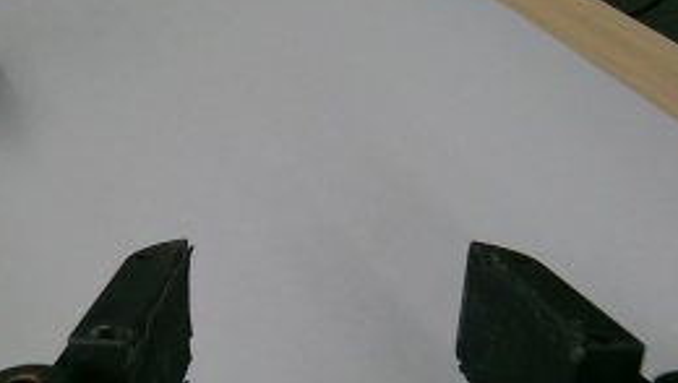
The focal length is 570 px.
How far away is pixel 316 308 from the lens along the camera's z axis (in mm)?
327

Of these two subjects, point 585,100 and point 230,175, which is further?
point 585,100

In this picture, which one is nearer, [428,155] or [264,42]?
[428,155]

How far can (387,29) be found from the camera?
0.463 m

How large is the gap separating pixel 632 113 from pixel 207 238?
294mm

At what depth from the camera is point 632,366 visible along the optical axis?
0.071 meters

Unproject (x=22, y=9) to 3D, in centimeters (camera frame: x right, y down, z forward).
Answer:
(-29.1, -16.9, 50.3)

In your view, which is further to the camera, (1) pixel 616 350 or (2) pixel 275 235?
(2) pixel 275 235

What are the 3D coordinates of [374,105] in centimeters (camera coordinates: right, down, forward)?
(2.3, -6.1, 41.6)

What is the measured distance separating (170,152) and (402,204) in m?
0.166

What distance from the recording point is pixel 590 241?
1.156ft

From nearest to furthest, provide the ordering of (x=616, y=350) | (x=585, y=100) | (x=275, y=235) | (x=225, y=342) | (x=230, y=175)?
(x=616, y=350), (x=225, y=342), (x=275, y=235), (x=230, y=175), (x=585, y=100)

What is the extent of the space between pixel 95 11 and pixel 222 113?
0.183 meters

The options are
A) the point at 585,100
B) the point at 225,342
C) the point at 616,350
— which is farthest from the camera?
the point at 585,100

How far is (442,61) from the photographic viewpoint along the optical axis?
44.1 centimetres

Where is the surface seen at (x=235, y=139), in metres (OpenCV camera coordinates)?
(-0.074, -0.037, 0.402)

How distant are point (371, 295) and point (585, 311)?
0.257m

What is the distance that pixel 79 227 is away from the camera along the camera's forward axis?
14.28 inches

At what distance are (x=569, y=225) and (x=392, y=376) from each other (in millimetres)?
145

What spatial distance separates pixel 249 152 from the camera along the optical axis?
394 mm

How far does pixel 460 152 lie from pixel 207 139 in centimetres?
17.4

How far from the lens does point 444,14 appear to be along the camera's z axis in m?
0.470

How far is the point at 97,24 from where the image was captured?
0.483 m
